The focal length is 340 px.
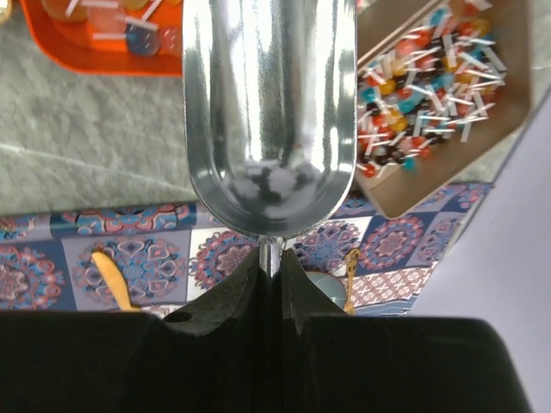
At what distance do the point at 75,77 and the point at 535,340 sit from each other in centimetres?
60.9

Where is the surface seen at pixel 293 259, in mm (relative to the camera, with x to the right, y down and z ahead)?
(4, 18, 115)

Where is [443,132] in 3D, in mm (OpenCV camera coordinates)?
(171, -76, 357)

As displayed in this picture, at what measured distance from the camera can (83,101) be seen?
0.243 metres

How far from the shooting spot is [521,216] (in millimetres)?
477

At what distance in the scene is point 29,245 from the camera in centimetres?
29.4

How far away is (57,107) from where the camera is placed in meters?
0.239

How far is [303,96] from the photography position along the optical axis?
0.364ft

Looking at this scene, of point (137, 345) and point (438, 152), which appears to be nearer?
point (137, 345)

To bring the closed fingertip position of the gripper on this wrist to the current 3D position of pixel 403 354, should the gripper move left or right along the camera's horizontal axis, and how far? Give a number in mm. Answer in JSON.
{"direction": "right", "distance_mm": 16}

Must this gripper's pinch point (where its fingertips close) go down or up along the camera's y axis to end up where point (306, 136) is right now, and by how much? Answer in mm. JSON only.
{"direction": "up", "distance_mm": 42}

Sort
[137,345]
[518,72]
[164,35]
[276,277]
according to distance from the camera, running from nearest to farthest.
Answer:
[137,345]
[276,277]
[164,35]
[518,72]

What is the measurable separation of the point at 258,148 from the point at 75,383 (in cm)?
9.2

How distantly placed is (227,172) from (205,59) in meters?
0.037

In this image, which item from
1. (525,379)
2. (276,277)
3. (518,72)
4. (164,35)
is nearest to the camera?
(276,277)

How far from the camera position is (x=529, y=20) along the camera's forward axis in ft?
0.882

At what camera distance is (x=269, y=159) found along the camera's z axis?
11.5cm

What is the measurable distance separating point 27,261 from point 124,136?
0.507 feet

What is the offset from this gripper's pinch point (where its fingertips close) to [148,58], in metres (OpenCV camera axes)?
(-0.083, -0.115, 0.074)

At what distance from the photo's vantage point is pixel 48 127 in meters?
0.245

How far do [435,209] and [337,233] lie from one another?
157 millimetres

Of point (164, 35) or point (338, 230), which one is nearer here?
point (164, 35)

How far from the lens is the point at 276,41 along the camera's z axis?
0.347 feet

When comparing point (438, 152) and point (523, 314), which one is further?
point (523, 314)

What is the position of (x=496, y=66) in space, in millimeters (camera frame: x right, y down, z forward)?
(207, -134, 324)

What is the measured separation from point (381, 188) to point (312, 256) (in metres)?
0.134

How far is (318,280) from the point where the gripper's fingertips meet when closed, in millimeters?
330
